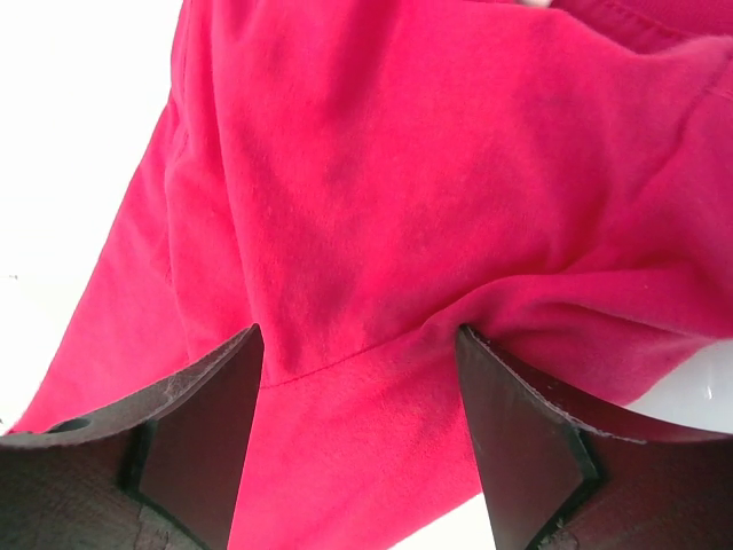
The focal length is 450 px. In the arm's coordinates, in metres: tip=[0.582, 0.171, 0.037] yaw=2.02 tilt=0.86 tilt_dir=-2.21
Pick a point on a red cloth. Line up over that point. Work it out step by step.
Red cloth: at (378, 172)
Where the gripper would land: (363, 336)
Offset right in the picture ≈ 0.004 m
Offset up in the picture ≈ 0.055 m
Picture right, in the arm's axes = (cos(yaw), sin(yaw)) = (cos(2.02), sin(2.02)) = (-0.434, 0.901)
Picture up, in the arm's axes = (-sin(yaw), cos(yaw)) = (-0.901, -0.434)
Move = offset right × picture right + offset up × picture up = 0.004 × (-0.434, 0.901) + 0.055 × (-0.901, -0.434) = (-0.051, -0.020) m
New position = tip + move = (0.582, 0.171) + (-0.051, -0.020) = (0.531, 0.151) m
Length of the move = √((-0.051)² + (-0.020)²) = 0.055 m
Lined up before moving (within 0.02 m)? 0.055 ≥ 0.02, so no
